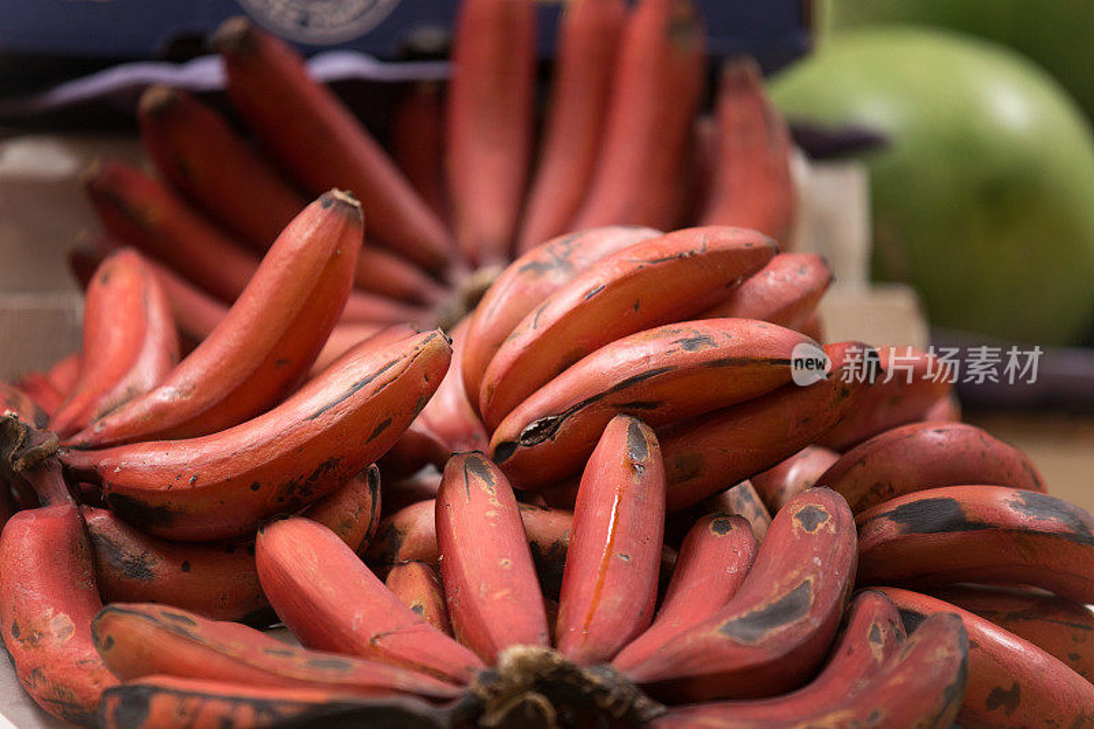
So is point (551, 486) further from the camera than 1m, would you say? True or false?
false
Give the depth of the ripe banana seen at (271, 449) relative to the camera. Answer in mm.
550
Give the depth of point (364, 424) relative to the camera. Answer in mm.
555
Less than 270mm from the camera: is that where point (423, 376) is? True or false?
false
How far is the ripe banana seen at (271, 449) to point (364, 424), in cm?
3.3
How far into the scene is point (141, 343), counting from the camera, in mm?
673
